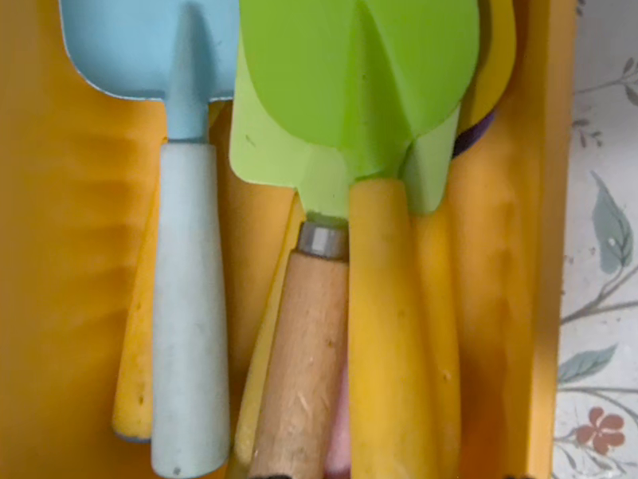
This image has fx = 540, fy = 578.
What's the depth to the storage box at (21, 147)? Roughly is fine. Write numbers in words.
one hundred eighty-four millimetres
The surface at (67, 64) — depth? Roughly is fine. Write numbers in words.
one hundred ninety-seven millimetres
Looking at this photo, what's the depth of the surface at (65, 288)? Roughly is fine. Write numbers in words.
two hundred four millimetres
